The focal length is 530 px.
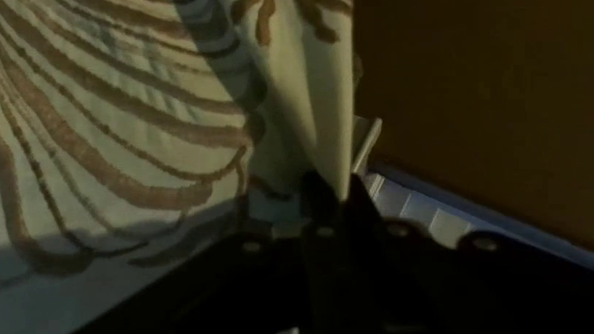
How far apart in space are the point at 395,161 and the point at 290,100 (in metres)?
0.69

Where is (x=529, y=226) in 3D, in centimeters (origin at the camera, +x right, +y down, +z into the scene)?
(32.3, 8.2, 79.4)

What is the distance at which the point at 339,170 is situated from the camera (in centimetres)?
16.0

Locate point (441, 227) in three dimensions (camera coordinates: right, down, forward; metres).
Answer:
(0.213, 0.090, 0.833)

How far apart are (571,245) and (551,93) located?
21.4 cm

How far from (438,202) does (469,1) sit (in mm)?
309

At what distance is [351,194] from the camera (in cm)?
15.2

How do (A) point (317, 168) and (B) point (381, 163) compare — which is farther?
(B) point (381, 163)

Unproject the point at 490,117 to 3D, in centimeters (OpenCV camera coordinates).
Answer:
(27.9, -7.4, 81.3)

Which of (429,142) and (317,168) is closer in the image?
(317,168)

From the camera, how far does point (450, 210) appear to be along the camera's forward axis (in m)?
0.83

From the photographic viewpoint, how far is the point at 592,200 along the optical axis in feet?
2.56

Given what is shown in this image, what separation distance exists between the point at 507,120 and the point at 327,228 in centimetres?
74.4

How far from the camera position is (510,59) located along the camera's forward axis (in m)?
0.81

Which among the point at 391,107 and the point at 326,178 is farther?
the point at 391,107

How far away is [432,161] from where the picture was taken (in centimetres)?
82.4

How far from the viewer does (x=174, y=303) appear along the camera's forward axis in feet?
0.32

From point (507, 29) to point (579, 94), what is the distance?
0.441 feet

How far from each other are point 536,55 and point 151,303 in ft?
2.69

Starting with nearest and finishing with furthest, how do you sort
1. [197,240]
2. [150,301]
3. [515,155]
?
[150,301]
[197,240]
[515,155]

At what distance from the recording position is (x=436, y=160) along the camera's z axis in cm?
82.2

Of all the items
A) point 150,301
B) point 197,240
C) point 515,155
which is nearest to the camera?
point 150,301

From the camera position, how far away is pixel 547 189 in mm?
792
